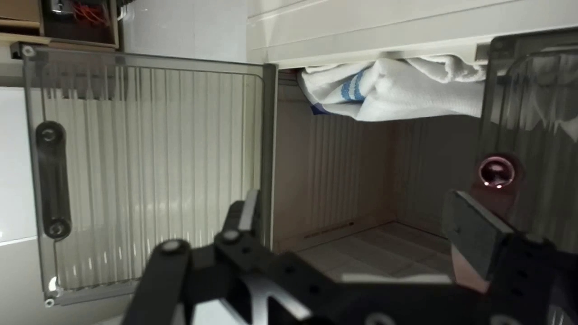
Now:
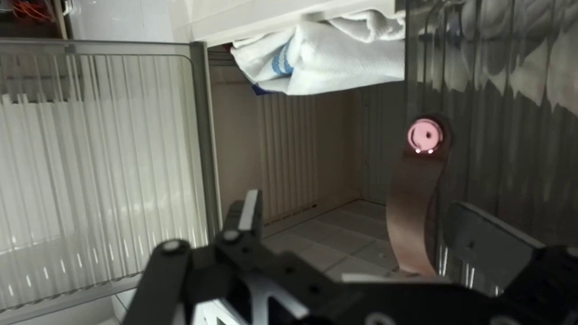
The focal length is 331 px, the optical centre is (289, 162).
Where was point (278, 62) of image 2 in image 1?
[348, 90]
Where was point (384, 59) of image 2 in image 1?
[453, 97]
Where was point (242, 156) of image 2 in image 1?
[292, 169]
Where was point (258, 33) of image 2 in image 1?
[332, 63]
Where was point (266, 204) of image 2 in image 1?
[308, 217]
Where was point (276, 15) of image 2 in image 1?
[358, 50]
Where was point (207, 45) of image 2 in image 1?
[278, 67]
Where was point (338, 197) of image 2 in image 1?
[375, 217]
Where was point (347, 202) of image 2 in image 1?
[382, 223]
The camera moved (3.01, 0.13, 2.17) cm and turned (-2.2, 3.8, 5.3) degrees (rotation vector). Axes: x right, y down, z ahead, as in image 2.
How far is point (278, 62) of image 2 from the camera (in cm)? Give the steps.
Same point in image 1: (348, 90)
Lens distortion: small
Without the rotation = (348, 90) rotated by (2.2, -3.8, -5.3) degrees = (319, 73)
Parallax in x = 319 − 278 = 41 px
Pixels from centre = 319 − 289 = 30 px
Depth = (focal length × move right − pixels from centre × move ahead) ÷ parallax = (331 × 3.01 − 30 × 2.17) ÷ 41 = (996.31 − 65.1) ÷ 41 = 931.21 ÷ 41 = 22.7 cm
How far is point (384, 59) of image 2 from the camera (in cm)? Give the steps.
Same point in image 1: (453, 97)
Lens distortion: small
Without the rotation = (453, 97) rotated by (2.2, -3.8, -5.3) degrees = (421, 72)
Parallax in x = 421 − 384 = 37 px
Pixels from centre = 421 − 289 = 132 px
Depth = (focal length × move right − pixels from centre × move ahead) ÷ parallax = (331 × 3.01 − 132 × 2.17) ÷ 37 = (996.31 − 286.44) ÷ 37 = 709.87 ÷ 37 = 19.2 cm
